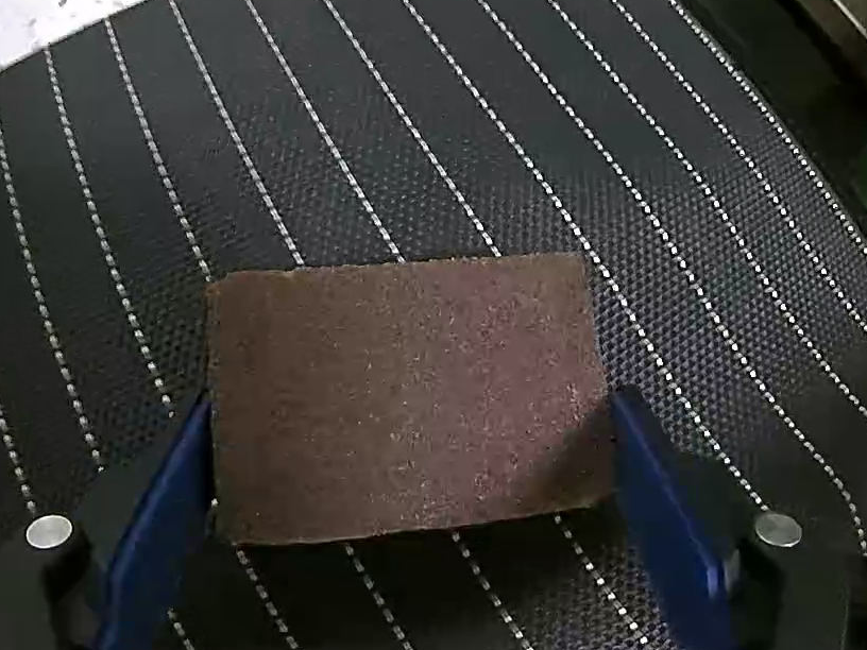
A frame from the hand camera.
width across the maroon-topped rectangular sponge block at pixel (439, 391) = 0.05 m.
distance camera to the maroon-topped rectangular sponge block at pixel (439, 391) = 0.11 m.
